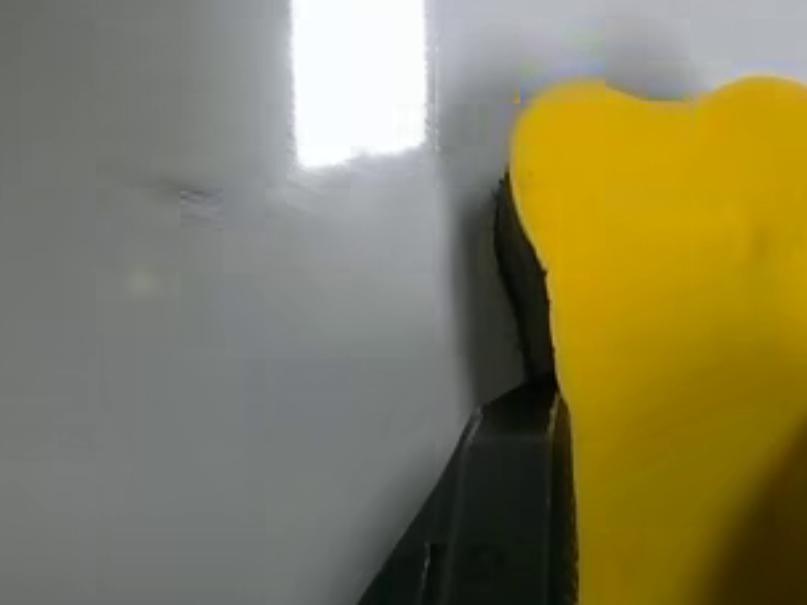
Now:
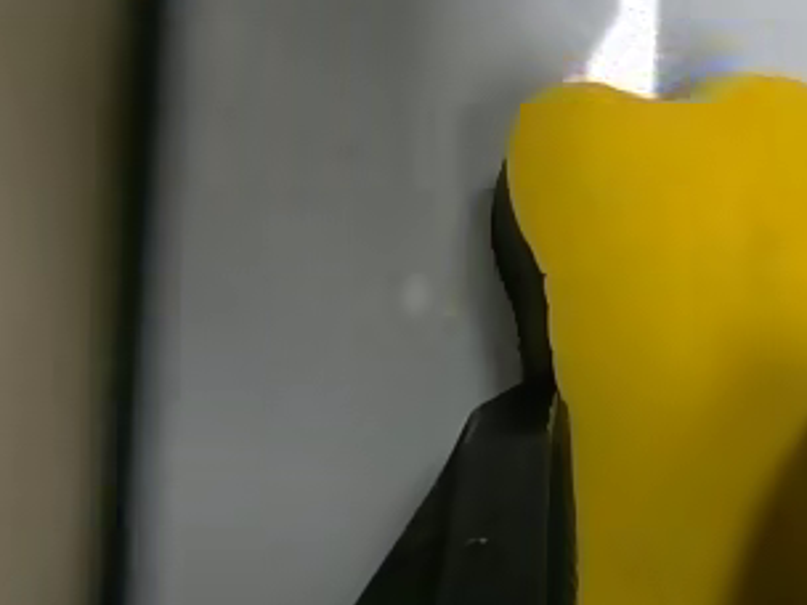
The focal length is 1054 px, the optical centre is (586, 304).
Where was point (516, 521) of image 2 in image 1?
on the gripper
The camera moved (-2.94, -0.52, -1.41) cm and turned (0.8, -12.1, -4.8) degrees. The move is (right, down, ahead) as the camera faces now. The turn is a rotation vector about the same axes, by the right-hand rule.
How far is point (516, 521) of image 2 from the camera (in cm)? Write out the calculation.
Same point in image 1: it moves with the camera, so can't triangulate
Depth ≈ 7.2 cm
